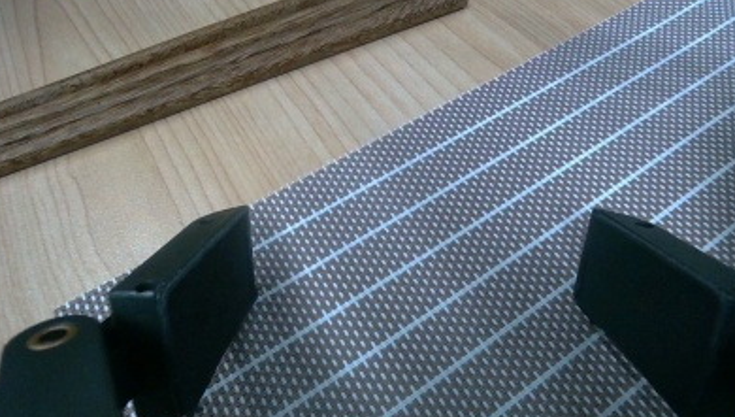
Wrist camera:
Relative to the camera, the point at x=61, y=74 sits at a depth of 139 mm.
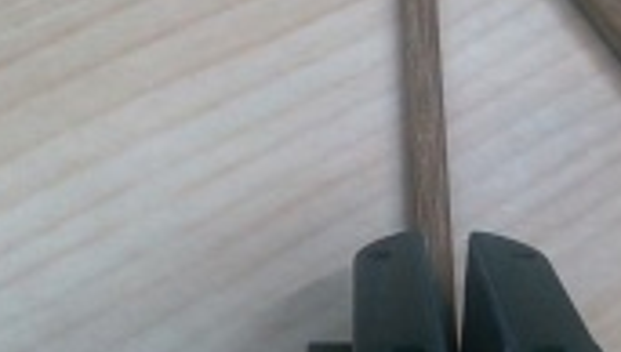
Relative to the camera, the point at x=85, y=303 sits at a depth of 115 mm.
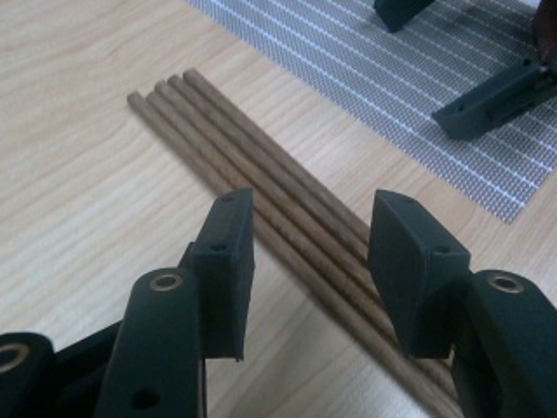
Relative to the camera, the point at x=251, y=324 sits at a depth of 131 mm.
